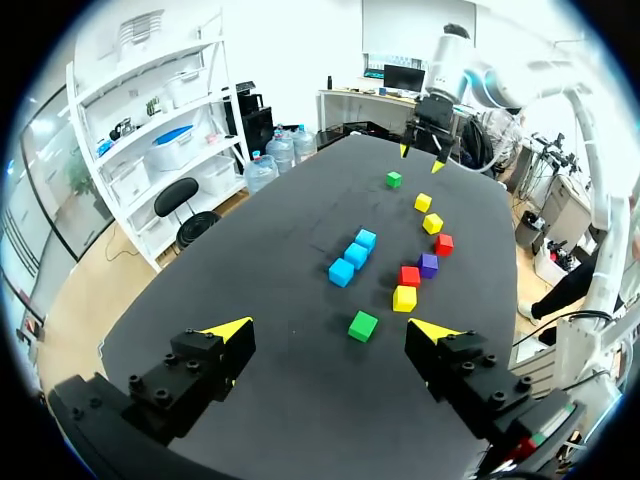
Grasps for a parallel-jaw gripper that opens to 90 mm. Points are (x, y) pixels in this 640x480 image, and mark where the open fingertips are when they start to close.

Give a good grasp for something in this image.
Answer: [[386, 301], [417, 302]]

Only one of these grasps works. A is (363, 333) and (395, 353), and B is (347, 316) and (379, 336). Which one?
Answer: B

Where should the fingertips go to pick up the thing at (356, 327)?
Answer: [[346, 321], [377, 337]]

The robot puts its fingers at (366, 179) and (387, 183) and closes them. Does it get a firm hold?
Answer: No

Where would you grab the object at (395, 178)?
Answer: [[382, 180], [403, 186]]

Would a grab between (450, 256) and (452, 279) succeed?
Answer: No

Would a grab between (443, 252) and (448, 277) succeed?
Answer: No

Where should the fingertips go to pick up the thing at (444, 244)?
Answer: [[434, 238], [451, 258]]

